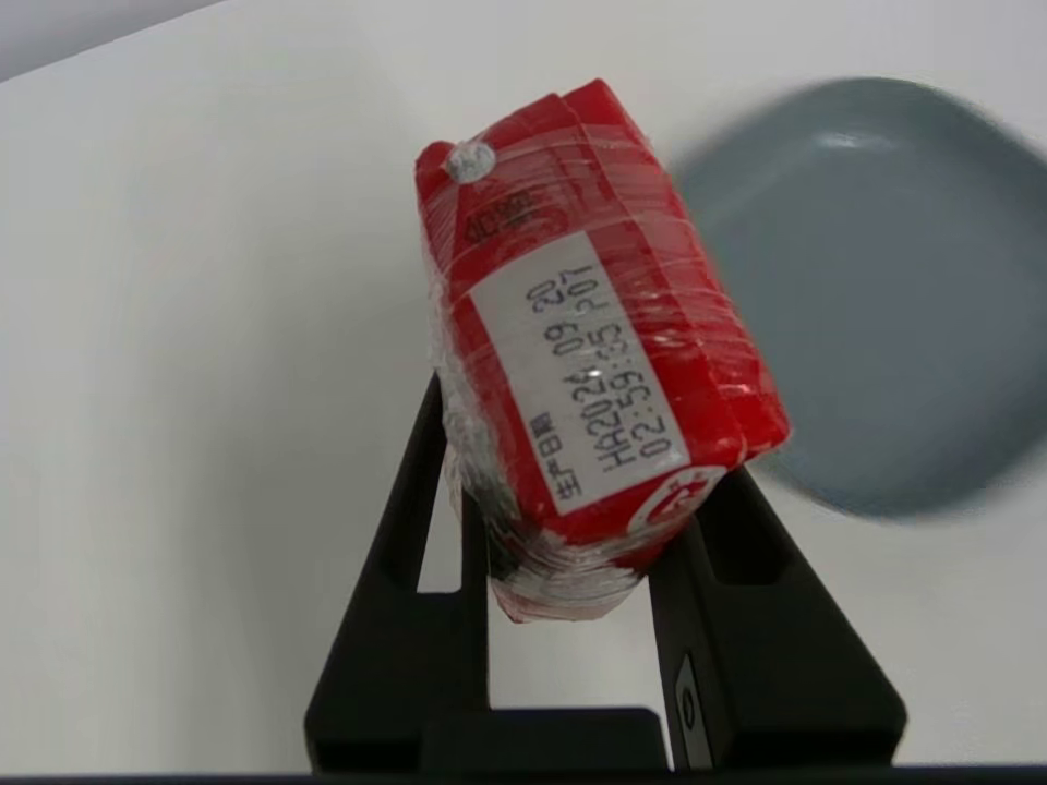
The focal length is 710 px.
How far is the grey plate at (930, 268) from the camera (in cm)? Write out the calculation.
Real size: about 14.0 cm
Edge pixels: (864, 79), (992, 479)
Apparent size = sqrt((992 - 864)^2 + (479 - 79)^2) = 420 px
Distance = focal length * real size / apparent size = 710 * 14.0 / 420 = 23.7 cm
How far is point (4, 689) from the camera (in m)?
0.222
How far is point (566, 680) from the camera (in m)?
0.202
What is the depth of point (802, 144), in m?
0.251
